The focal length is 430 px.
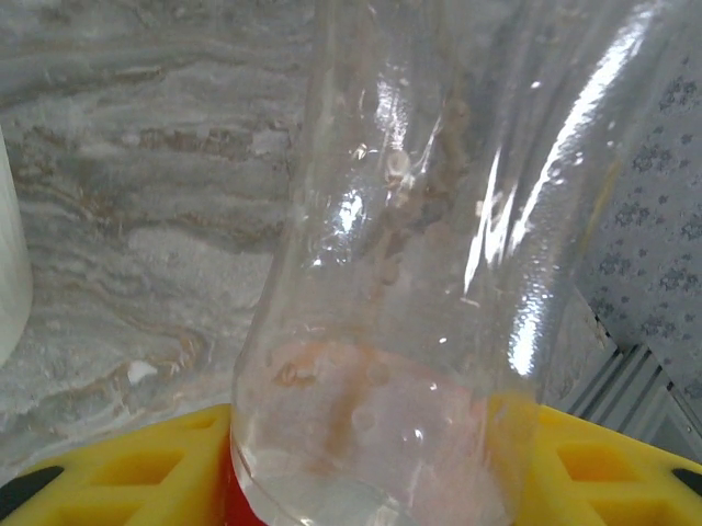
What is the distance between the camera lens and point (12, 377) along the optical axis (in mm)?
316

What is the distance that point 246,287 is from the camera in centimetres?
42.7

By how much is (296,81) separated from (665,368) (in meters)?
0.721

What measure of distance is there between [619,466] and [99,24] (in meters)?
0.595

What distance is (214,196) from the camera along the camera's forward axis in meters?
0.450

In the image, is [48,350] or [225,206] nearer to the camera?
[48,350]

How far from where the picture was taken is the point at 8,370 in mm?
317

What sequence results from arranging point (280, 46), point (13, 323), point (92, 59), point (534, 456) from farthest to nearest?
1. point (280, 46)
2. point (92, 59)
3. point (13, 323)
4. point (534, 456)

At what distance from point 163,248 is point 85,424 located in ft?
0.529

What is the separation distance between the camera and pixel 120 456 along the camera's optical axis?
0.069 m

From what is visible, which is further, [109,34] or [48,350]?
[109,34]

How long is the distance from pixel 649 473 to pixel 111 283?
0.403 m

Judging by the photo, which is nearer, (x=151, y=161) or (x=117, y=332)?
(x=117, y=332)

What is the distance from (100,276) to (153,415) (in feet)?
0.420

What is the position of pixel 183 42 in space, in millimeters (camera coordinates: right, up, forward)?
(-207, 266, 512)

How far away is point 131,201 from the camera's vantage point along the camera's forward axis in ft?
1.340

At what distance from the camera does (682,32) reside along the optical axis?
525mm

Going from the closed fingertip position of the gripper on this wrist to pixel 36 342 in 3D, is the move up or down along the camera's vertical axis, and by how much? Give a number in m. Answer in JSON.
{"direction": "down", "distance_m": 0.026}

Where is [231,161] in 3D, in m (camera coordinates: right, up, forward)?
(-0.138, 0.113, 0.477)

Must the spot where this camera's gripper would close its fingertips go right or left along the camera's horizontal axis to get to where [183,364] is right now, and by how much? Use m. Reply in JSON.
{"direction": "left", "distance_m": 0.151}

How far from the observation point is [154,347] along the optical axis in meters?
0.367

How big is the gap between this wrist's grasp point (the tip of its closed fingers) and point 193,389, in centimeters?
31.8

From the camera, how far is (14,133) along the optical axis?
1.261 feet

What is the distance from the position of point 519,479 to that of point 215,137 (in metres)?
0.484

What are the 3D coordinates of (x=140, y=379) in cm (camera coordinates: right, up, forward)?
(-17.8, -9.6, 35.4)

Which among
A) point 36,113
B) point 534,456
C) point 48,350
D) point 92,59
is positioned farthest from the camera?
point 92,59

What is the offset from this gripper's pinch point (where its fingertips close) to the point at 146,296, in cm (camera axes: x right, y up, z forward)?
(-18.8, 0.6, 28.8)
